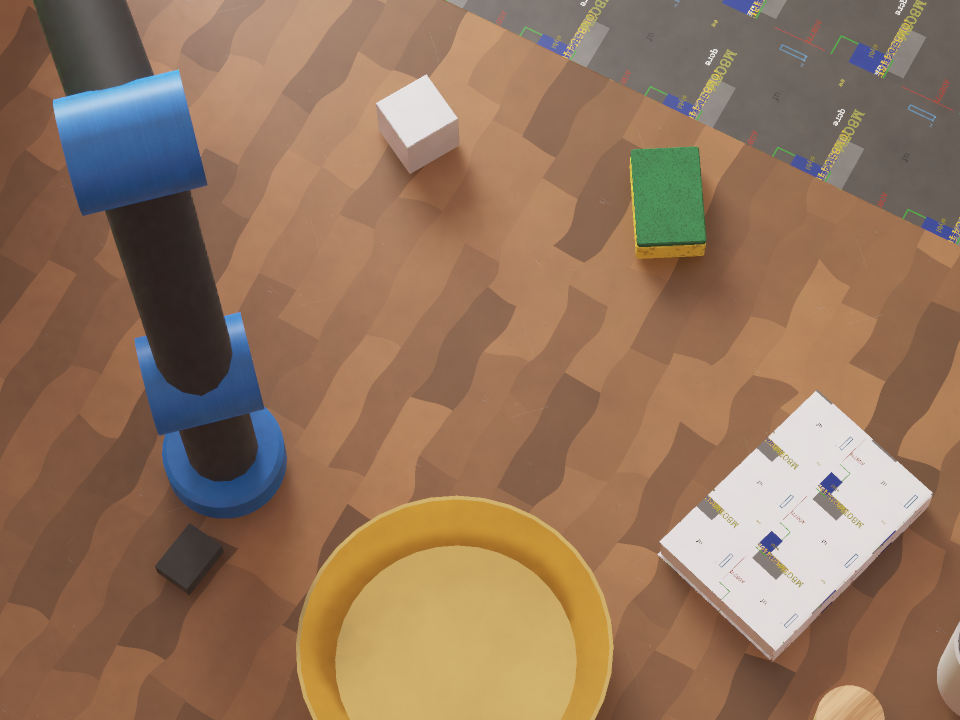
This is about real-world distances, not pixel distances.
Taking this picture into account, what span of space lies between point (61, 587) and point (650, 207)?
560 millimetres

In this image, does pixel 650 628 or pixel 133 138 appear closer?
pixel 133 138

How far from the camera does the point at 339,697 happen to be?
6.803 ft

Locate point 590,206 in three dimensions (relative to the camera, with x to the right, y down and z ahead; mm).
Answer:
(91, -126, 2232)

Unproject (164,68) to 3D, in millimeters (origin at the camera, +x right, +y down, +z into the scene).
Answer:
(-266, -246, 2287)

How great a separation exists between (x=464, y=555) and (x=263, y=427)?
7.36 inches

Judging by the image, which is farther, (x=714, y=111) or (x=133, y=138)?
(x=714, y=111)

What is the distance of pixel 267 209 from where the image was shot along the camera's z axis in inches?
88.02

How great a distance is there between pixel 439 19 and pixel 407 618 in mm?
530

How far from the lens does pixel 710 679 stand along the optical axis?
2.079 metres

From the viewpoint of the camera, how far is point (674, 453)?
2.149 m

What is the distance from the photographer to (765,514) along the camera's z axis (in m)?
2.095

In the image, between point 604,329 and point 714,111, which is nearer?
point 604,329

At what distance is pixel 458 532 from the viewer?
2111mm

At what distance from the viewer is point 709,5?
11.052ft

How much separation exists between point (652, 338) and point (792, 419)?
0.455 ft

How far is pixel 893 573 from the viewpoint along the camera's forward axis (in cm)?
210.9
